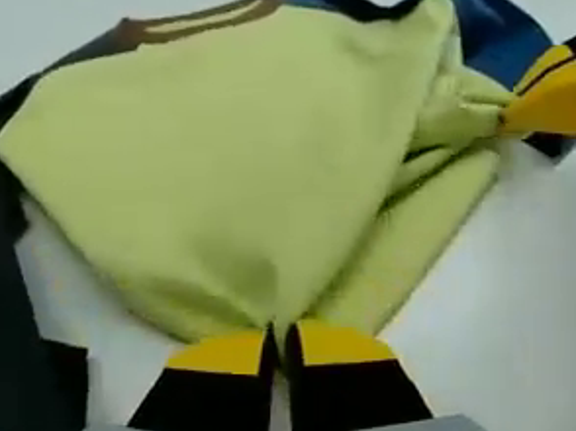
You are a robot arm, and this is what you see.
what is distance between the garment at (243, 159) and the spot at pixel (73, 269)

Roughly 85 mm in a straight line.

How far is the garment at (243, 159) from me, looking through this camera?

Approximately 168 mm.

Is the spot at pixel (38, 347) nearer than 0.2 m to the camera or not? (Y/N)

Y

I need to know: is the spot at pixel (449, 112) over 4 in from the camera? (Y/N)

Y

